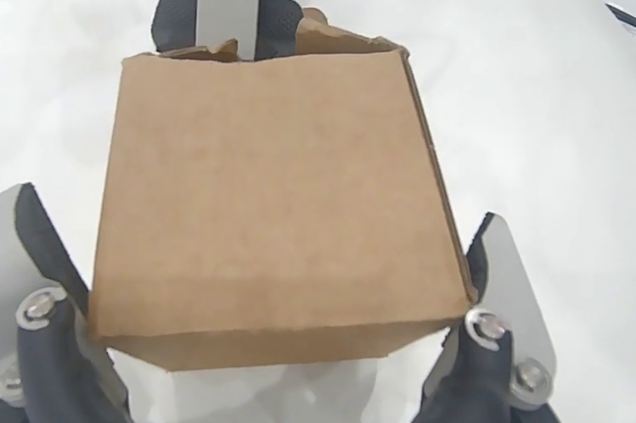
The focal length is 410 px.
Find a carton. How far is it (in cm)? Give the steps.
Location: (269, 200)
Endpoints: (101, 214), (449, 206)
Apparent size = √((449 − 101)² + (214 − 206)²) = 348 px
Real size ≈ 8.2 cm
Depth = focal length × real size ÷ apparent size = 410 × 8.2 ÷ 348 = 9.7 cm
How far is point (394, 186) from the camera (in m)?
0.096
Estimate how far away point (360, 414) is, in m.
0.143
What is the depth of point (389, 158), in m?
0.100
